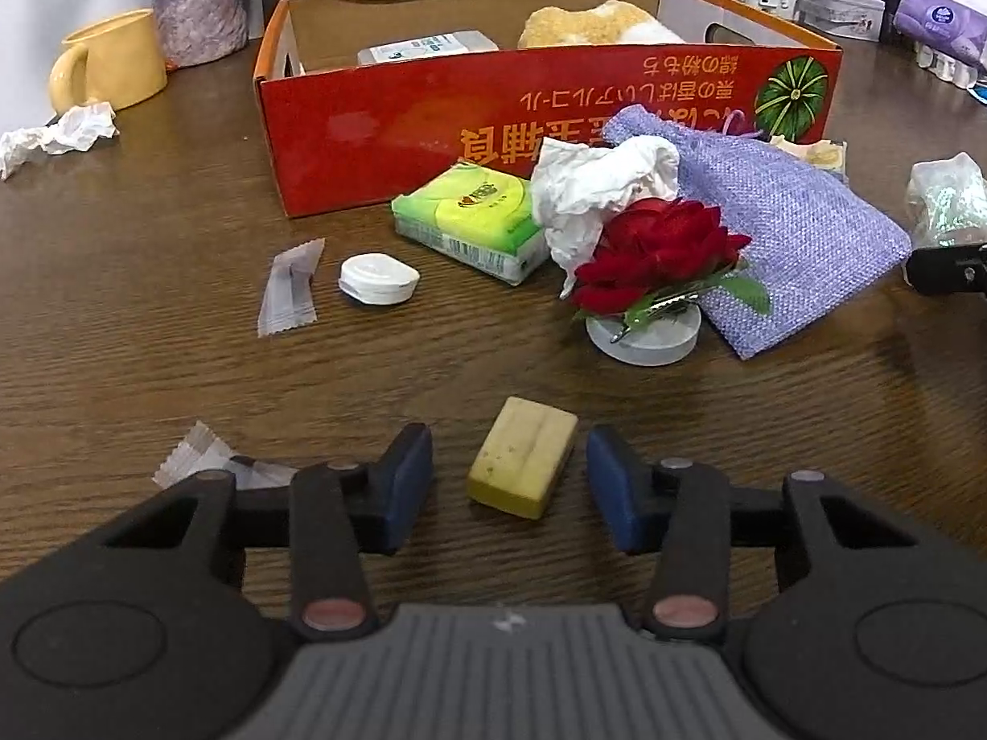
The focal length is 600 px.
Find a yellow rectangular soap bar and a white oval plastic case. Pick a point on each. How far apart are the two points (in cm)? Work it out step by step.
Yellow rectangular soap bar: pixel (524, 466), depth ≈ 15.7 cm
White oval plastic case: pixel (377, 277), depth ≈ 21.9 cm
Gap across the image ≈ 7.4 cm
Depth gap = 21.9 - 15.7 = 6.2 cm
Distance = √(gap across the image² + depth gap²) = √(7.4² + 6.2²) = 9.7 cm
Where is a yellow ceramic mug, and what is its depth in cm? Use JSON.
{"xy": [108, 62], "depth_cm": 41.2}
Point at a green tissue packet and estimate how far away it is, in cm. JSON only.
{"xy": [470, 219], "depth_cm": 23.9}
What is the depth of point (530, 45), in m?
0.398
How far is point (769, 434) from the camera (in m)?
0.178
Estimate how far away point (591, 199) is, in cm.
19.1
